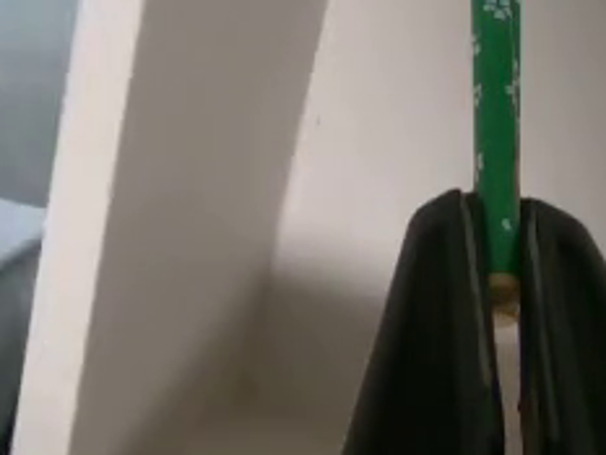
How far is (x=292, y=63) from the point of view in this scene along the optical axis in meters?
0.325

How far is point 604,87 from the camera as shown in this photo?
32.4cm

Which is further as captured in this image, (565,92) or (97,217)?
(565,92)

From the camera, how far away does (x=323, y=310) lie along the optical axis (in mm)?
368

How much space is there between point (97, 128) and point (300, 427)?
185 mm

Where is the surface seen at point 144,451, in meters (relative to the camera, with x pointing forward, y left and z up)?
(0.298, 0.052, -0.076)

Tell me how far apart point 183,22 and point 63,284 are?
0.077 meters

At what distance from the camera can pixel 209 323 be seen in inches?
12.72

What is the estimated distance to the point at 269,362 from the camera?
0.375 metres

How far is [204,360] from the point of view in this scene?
328 mm

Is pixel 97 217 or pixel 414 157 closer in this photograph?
pixel 97 217

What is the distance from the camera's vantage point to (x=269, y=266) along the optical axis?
1.201ft

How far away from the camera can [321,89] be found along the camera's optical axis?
0.350 metres

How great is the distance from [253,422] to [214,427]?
0.020 metres

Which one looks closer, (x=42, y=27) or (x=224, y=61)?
(x=224, y=61)

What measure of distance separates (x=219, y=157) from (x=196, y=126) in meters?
0.024

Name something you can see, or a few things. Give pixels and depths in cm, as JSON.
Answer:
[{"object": "chopstick", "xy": [492, 16], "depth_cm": 14.0}]

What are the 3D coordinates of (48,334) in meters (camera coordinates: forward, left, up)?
(0.241, 0.067, -0.029)
